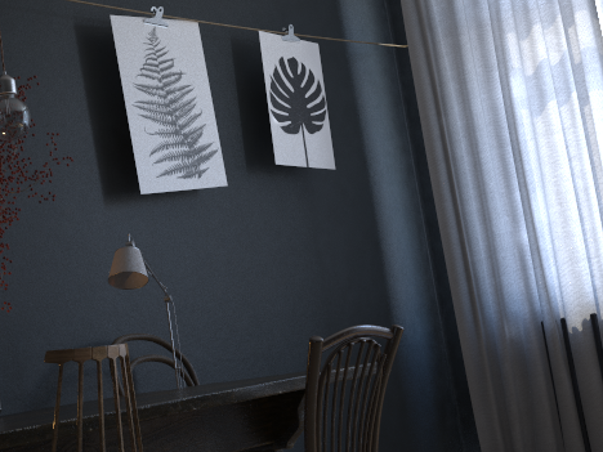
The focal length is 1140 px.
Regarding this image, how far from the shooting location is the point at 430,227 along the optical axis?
5.57 meters

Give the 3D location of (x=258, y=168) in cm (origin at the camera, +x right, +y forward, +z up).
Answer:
(-18, 469, 24)

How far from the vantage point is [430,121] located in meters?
5.35

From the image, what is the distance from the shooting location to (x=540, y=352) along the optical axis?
505 centimetres

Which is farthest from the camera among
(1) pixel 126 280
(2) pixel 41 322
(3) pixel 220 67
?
(3) pixel 220 67

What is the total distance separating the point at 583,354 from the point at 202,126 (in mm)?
1900

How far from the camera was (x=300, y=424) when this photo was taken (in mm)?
2905

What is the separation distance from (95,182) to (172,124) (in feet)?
1.29

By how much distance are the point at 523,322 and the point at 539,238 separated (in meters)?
0.37

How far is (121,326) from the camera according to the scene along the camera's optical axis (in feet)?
13.0

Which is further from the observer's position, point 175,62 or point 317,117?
point 317,117

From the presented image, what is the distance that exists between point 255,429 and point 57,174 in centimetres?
137

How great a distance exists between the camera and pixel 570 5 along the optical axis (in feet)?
16.1

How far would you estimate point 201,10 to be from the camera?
4.59m

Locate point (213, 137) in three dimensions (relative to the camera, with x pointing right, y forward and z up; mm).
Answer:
(-339, 4365, 341)

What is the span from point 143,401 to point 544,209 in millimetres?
2853

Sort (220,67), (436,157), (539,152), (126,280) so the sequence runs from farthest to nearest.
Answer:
(436,157)
(539,152)
(220,67)
(126,280)

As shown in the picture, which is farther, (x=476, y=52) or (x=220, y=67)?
(x=476, y=52)

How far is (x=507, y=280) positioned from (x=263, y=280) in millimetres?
1215

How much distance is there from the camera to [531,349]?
16.5 feet

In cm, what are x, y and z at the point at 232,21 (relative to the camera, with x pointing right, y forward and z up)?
(-29, 473, 86)

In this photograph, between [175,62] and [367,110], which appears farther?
[367,110]

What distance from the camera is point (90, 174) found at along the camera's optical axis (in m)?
3.97
